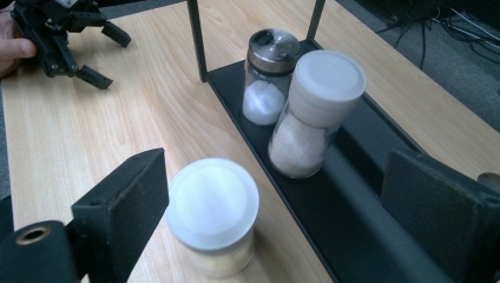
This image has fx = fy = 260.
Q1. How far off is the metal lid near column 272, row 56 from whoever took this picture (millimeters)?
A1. about 250 mm

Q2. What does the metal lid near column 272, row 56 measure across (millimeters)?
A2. about 49 mm

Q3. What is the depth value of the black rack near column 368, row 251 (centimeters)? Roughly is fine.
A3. about 26 cm

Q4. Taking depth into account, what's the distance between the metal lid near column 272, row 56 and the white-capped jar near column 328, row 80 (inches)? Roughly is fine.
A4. about 3 in

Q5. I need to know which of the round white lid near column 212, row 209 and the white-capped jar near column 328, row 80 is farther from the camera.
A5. the white-capped jar

